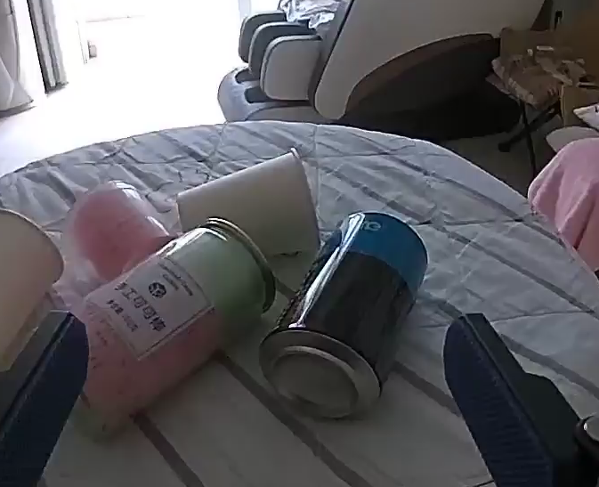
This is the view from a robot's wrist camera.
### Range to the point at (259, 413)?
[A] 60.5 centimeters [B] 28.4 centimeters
[B]

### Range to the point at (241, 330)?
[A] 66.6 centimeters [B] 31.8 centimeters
[B]

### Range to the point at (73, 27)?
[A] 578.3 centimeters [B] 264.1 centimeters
[B]

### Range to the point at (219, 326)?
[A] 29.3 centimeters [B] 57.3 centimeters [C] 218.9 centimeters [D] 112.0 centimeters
[A]

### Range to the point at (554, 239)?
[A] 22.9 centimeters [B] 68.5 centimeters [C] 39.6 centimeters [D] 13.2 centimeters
[C]

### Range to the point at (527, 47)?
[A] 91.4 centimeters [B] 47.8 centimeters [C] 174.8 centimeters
[C]

